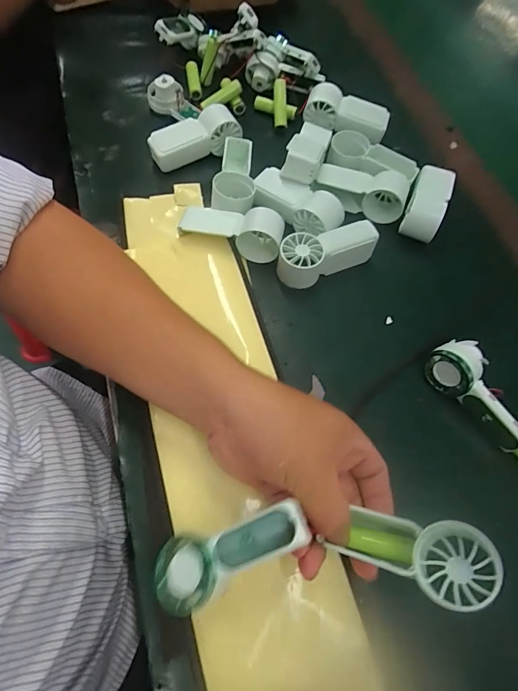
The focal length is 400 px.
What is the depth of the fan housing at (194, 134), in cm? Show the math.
Edge pixels: (153, 160), (237, 121)
Physical size ≈ 9.6 cm
Apparent size = √((237 - 153)² + (160 - 121)²) = 93 px
Depth = focal length · physical size / apparent size = 400 · 9.6 / 93 = 41.3 cm
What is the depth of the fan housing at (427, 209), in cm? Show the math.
Edge pixels: (441, 168), (414, 239)
Physical size ≈ 7.7 cm
Apparent size = √((441 - 414)² + (239 - 168)²) = 76 px
Depth = focal length · physical size / apparent size = 400 · 7.7 / 76 = 40.5 cm
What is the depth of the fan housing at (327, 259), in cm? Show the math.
Edge pixels: (276, 261), (377, 242)
Physical size ≈ 9.3 cm
Apparent size = √((377 - 276)² + (261 - 242)²) = 103 px
Depth = focal length · physical size / apparent size = 400 · 9.3 / 103 = 36.1 cm
